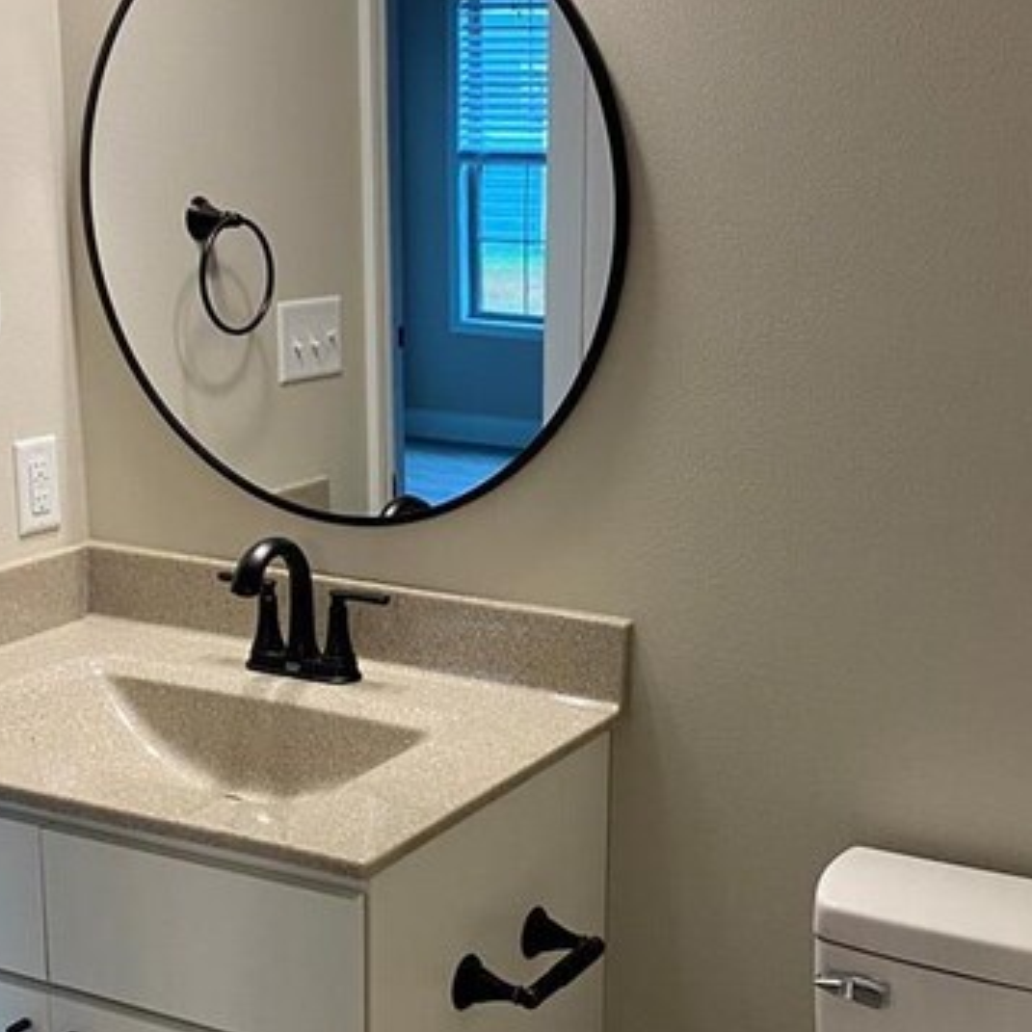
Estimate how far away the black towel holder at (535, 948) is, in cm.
195.3
